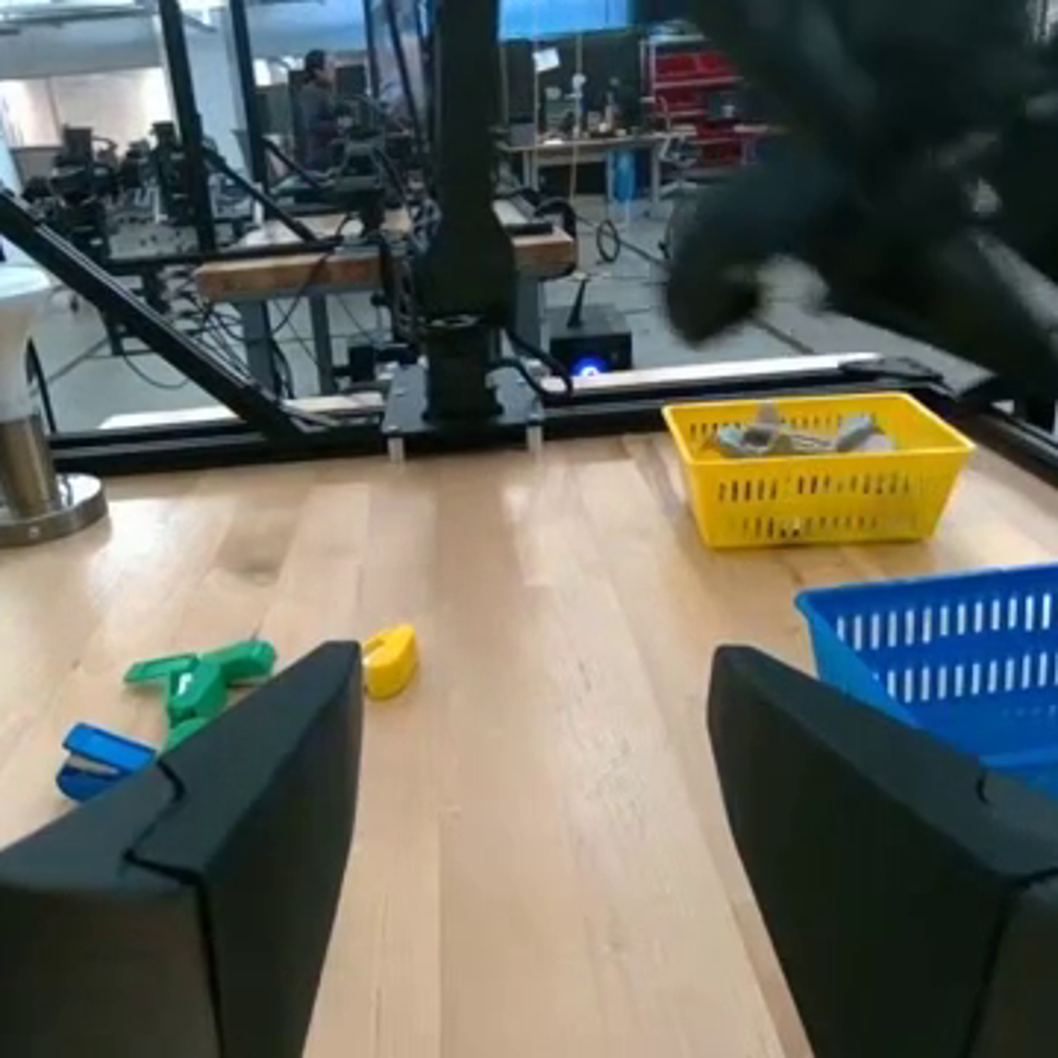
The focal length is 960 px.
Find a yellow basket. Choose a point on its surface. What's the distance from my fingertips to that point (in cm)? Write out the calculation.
Where the fingertips would meet: pixel (553, 695), depth: about 10.9 cm
Yellow basket: pixel (815, 465), depth: about 53.1 cm
Ahead = object depth - fingertip depth = 53.1 - 10.9 = 42.2 cm
Right of the fingertips: about 18.7 cm
Down from the fingertips: about -5.6 cm
Distance = sqrt(ahead^2 + right^2 + down^2) = sqrt(42.2^2 + 18.7^2 + (-5.6)^2) = 46.5 cm
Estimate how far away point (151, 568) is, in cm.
60.3
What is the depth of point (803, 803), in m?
0.082
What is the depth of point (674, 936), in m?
0.310
